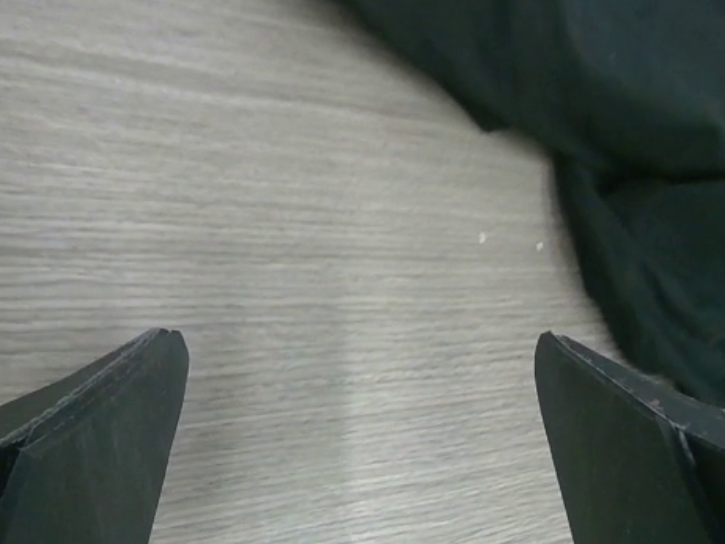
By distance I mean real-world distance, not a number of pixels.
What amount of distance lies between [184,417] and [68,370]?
0.04m

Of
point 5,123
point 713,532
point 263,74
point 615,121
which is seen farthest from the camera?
point 615,121

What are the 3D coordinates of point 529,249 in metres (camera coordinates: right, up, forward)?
(0.078, 0.011, 0.287)

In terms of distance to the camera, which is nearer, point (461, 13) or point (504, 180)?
point (461, 13)

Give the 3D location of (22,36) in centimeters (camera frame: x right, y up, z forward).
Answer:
(-11.1, 7.7, 20.2)

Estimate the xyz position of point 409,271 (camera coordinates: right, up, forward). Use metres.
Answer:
(0.019, 0.000, 0.253)

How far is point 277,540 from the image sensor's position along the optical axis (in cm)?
20.5

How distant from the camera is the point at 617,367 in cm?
11.8

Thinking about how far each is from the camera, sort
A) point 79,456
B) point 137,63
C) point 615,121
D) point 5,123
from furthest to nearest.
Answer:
1. point 615,121
2. point 137,63
3. point 5,123
4. point 79,456

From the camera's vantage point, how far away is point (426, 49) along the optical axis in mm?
262

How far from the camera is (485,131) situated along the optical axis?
289 millimetres

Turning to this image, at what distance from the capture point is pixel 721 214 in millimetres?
283

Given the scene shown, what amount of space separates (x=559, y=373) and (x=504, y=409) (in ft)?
0.43

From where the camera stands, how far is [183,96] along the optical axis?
223 mm

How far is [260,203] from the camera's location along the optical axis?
229 mm

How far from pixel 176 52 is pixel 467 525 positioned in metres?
0.21

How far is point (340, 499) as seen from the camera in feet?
0.72

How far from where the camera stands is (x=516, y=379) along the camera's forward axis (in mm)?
266

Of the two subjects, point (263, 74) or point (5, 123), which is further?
point (263, 74)

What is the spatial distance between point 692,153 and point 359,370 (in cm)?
18.7

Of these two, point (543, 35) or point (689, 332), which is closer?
point (543, 35)

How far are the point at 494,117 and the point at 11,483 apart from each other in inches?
9.89

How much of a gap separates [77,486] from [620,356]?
0.27 meters
